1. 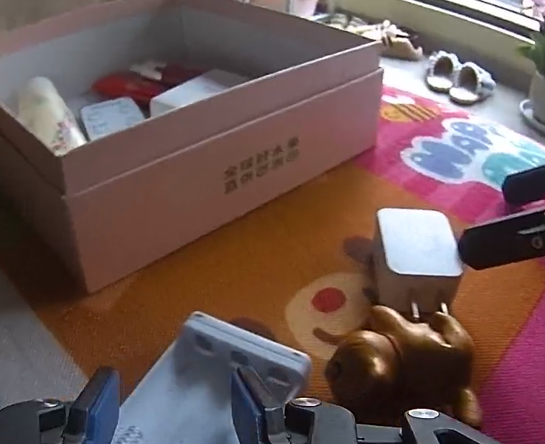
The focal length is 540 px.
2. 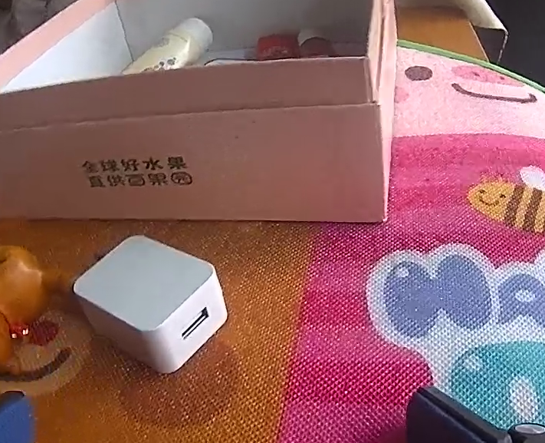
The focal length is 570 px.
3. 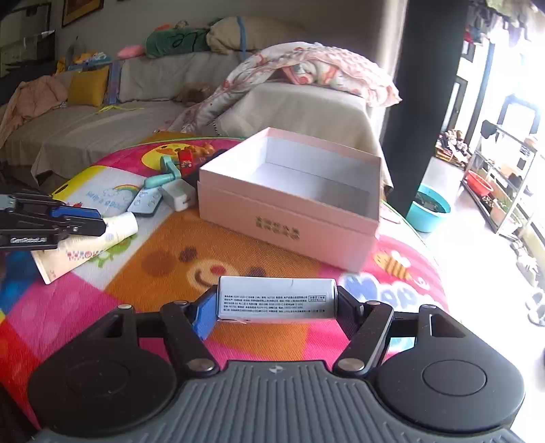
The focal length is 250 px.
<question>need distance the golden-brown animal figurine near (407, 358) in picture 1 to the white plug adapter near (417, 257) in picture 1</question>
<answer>5.8 centimetres</answer>
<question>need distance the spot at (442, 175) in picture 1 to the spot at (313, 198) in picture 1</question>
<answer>8.4 centimetres</answer>
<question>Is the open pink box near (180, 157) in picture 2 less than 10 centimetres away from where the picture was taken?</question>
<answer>no</answer>
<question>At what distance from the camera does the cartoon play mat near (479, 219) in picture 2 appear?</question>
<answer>21.5 centimetres</answer>
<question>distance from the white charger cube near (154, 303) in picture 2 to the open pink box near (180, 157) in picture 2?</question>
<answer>6.8 centimetres</answer>
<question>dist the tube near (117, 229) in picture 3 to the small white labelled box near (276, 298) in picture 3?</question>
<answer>21.7 centimetres</answer>
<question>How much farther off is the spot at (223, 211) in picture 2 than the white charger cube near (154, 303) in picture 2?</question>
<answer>5.9 centimetres</answer>
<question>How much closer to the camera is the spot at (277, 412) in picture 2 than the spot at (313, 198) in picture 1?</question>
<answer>12.4 centimetres</answer>
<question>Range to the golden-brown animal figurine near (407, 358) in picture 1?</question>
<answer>17.0 centimetres</answer>
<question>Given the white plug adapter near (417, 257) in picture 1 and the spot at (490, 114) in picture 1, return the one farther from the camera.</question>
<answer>the spot at (490, 114) in picture 1</answer>
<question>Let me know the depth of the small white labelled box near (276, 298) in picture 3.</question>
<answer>12.2 centimetres</answer>
